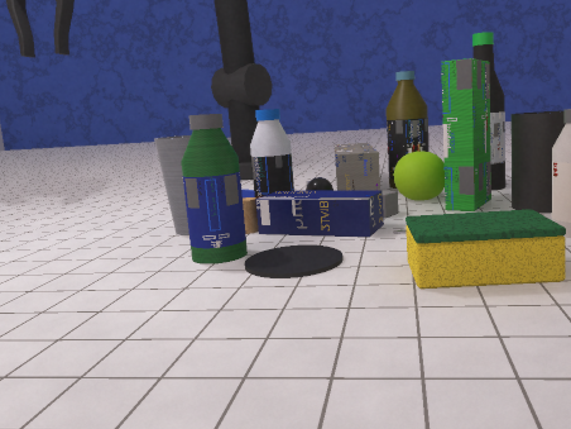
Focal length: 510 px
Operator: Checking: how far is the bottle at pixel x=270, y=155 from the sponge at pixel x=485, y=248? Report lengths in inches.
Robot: 12.8 inches.
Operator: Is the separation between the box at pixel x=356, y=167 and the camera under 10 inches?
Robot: No.
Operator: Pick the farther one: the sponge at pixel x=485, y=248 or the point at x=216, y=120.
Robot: The point at x=216, y=120.
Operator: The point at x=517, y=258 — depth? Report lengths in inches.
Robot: 13.7 inches.
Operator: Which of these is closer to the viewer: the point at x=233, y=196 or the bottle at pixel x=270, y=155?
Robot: The point at x=233, y=196.
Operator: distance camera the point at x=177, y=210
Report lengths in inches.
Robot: 23.6 inches.
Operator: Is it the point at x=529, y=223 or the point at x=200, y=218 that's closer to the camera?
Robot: The point at x=529, y=223.
